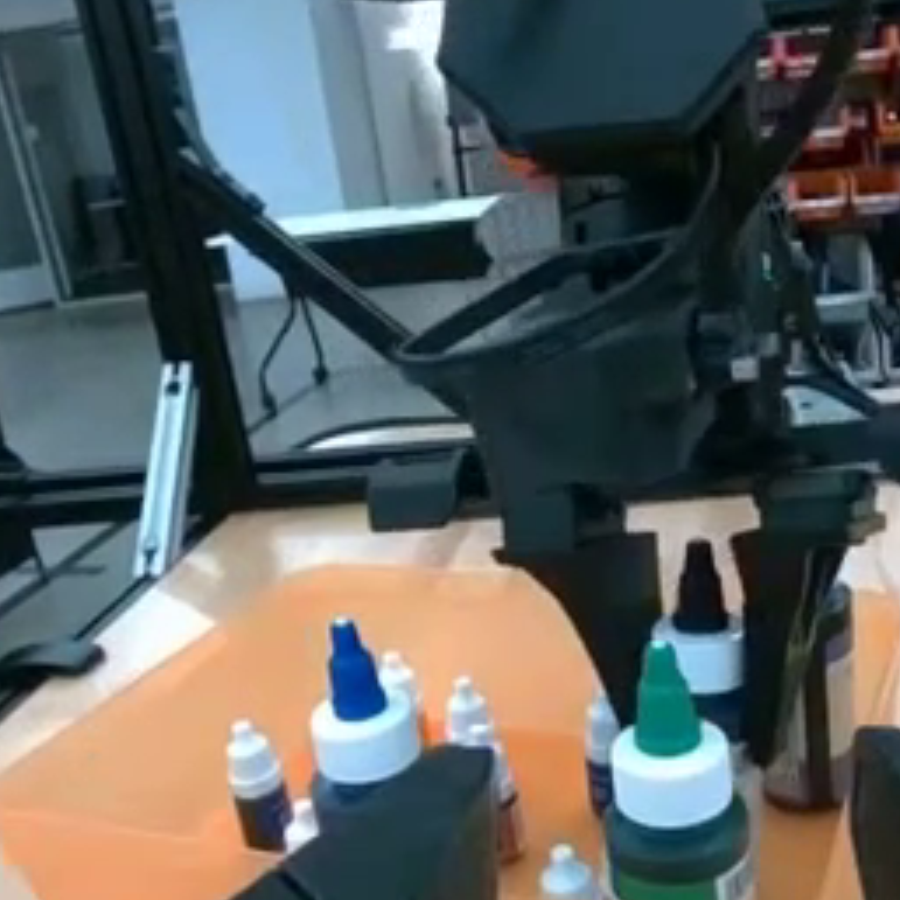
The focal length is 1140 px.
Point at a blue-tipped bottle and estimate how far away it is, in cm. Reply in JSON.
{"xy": [365, 716], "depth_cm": 29.8}
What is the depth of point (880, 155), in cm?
194.3
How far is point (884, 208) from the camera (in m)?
1.977
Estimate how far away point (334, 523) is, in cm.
74.5
